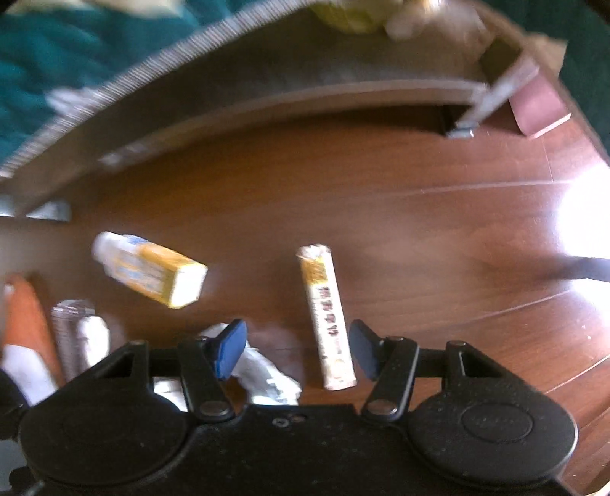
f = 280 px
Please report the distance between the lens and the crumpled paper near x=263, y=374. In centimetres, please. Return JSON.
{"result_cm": 24.2}

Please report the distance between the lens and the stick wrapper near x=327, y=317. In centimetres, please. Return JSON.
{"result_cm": 27.0}

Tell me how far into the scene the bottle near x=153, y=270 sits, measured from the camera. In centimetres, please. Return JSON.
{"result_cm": 25.4}

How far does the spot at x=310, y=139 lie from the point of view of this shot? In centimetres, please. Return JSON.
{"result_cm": 27.8}

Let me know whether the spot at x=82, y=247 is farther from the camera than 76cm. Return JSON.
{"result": false}

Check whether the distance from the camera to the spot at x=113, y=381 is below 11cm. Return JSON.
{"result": true}

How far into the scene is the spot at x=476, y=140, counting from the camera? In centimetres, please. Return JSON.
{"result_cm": 25.4}

